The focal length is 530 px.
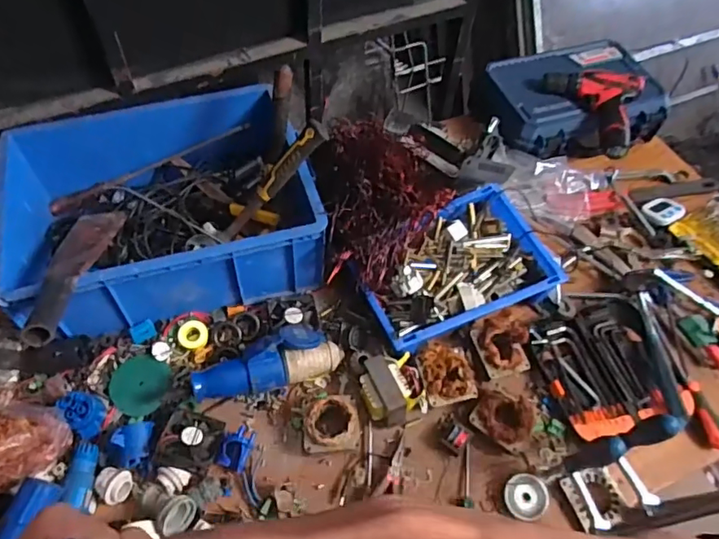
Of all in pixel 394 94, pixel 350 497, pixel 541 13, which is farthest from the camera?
pixel 541 13

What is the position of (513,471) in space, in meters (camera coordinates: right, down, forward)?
(0.227, 0.299, 0.807)

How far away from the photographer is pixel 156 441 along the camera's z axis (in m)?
0.73

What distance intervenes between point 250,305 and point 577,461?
1.752 ft

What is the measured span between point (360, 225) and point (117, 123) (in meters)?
0.51

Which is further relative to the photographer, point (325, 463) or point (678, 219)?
point (678, 219)

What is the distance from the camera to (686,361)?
2.980ft

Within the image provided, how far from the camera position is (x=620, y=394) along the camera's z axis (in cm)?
86.5

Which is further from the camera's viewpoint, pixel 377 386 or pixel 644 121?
pixel 644 121

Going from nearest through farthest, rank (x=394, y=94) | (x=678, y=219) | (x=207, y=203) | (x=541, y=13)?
(x=207, y=203) → (x=678, y=219) → (x=394, y=94) → (x=541, y=13)

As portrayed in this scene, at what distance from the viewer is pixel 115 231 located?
0.85m

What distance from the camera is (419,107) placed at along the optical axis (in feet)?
5.37

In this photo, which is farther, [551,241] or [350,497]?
[551,241]

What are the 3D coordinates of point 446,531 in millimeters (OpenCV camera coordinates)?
(15, 47, 97)

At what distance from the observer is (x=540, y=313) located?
0.95 m

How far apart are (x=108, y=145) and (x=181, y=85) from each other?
0.587 feet

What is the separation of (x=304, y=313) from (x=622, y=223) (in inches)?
25.48

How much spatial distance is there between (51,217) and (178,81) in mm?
353

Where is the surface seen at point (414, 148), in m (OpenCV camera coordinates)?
(0.089, -0.201, 0.894)

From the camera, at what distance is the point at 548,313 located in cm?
94.2

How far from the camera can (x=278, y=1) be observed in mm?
970

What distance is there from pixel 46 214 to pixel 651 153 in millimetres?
1231

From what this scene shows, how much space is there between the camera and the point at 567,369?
881mm
